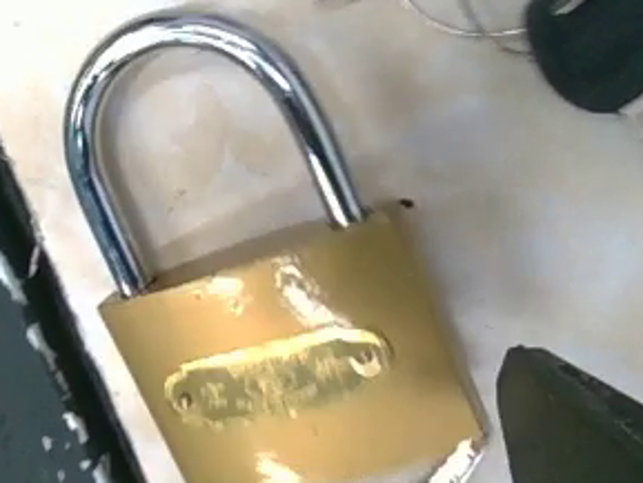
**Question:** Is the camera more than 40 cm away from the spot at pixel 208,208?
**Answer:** No

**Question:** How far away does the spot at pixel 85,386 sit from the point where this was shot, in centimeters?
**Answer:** 21.5 cm

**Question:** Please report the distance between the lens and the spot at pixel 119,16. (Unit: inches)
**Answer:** 7.4 in

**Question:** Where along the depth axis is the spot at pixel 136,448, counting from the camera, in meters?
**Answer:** 0.217 m

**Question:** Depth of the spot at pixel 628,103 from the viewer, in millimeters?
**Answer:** 183 mm

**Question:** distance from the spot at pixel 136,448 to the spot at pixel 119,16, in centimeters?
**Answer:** 9.6 cm

